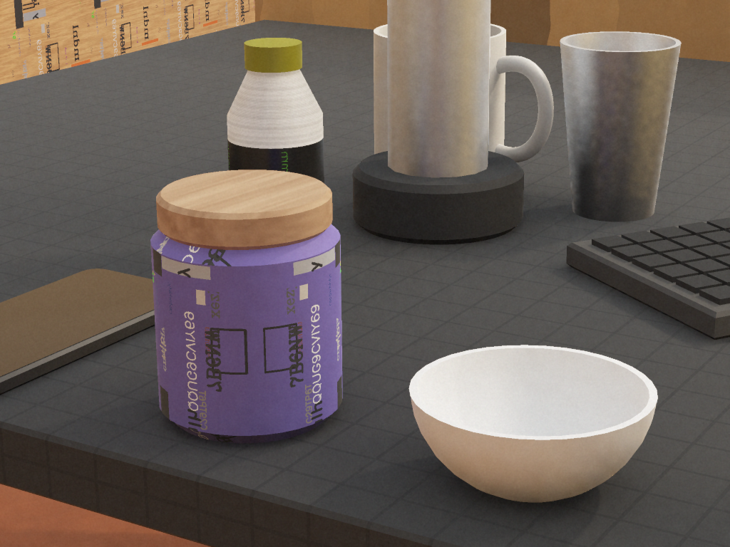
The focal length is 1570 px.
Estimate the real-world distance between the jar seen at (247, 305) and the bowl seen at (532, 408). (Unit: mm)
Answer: 123 millimeters
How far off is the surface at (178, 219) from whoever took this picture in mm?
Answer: 617 millimeters
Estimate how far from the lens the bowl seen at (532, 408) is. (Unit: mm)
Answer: 635 millimeters
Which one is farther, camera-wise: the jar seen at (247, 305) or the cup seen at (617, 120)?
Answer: the cup
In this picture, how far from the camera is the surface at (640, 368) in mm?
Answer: 714 millimeters
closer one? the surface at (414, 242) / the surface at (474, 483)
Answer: the surface at (474, 483)
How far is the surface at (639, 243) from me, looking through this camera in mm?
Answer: 842 millimeters
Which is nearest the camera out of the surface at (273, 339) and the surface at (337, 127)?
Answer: the surface at (273, 339)
